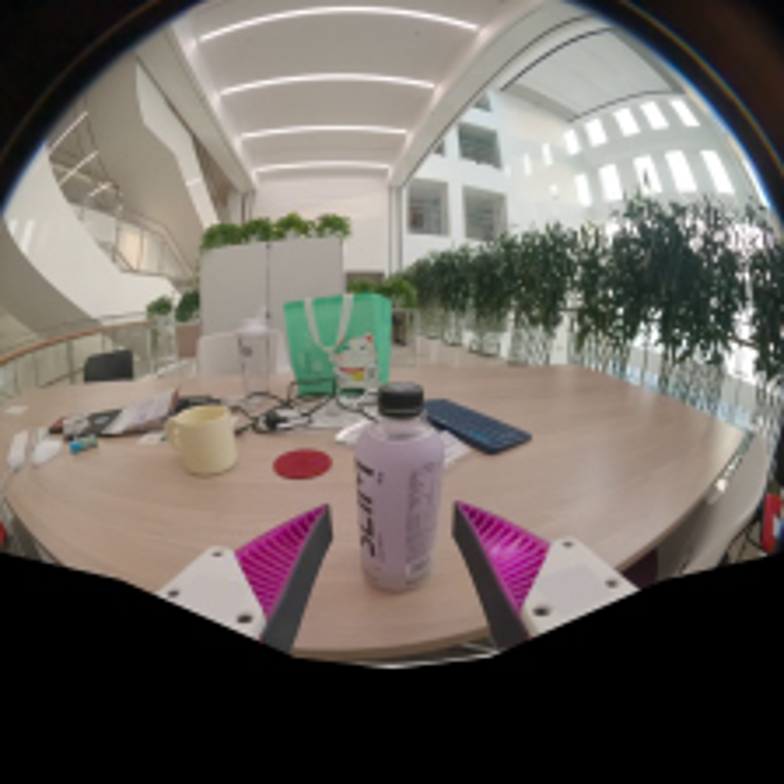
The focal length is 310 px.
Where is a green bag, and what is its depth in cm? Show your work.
Pixel: (344, 341)
Edges: (336, 295), (345, 386)
Apparent size = sqrt((345 - 336)^2 + (386 - 295)^2) = 91 px
True size: about 23.5 cm
Depth = focal length * true size / apparent size = 310 * 23.5 / 91 = 80.1 cm
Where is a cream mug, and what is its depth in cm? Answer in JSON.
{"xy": [201, 435], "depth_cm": 36.5}
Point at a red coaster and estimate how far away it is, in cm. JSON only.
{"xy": [302, 463], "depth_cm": 43.8}
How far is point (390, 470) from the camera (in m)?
0.19
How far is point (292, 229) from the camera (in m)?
2.72
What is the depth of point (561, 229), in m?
2.29
